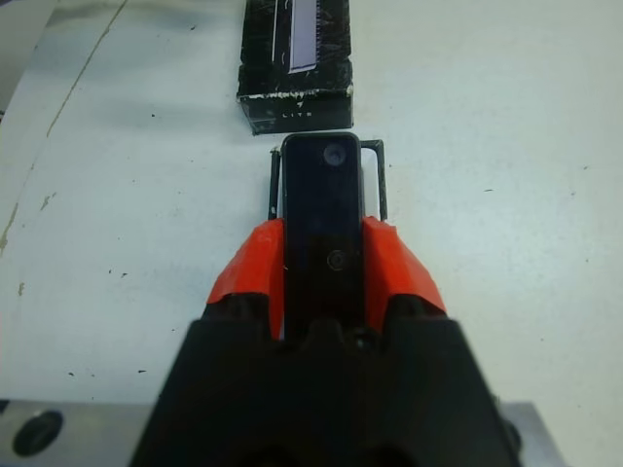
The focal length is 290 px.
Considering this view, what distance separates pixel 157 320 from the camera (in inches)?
5.35

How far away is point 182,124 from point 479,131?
0.156m

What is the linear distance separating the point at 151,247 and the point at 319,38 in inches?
5.07

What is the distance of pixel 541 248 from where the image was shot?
0.124 m

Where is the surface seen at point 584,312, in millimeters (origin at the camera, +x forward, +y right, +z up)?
(117, 107, -25)

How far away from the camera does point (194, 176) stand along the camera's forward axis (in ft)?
0.500

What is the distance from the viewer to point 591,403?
0.109 m

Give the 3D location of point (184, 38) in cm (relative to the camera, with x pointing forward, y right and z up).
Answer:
(17.7, -8.4, 13.2)

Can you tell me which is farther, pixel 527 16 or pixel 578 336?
pixel 527 16

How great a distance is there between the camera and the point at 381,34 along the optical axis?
160 mm

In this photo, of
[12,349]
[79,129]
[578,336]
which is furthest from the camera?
[79,129]

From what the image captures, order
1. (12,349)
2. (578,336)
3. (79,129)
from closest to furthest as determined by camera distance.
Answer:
(578,336) < (12,349) < (79,129)

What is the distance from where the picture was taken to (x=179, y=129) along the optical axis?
0.161 meters

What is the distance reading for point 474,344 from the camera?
0.119 metres

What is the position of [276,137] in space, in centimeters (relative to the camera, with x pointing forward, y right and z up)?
(15.3, -2.3, 6.0)

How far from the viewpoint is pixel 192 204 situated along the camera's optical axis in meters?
0.149

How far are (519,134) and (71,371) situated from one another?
0.784ft

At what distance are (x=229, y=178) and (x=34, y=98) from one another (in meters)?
0.154

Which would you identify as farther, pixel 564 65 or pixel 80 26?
pixel 80 26

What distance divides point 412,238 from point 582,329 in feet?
0.249

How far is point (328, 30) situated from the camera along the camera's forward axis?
0.441ft

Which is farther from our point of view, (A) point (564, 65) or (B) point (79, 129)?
(B) point (79, 129)
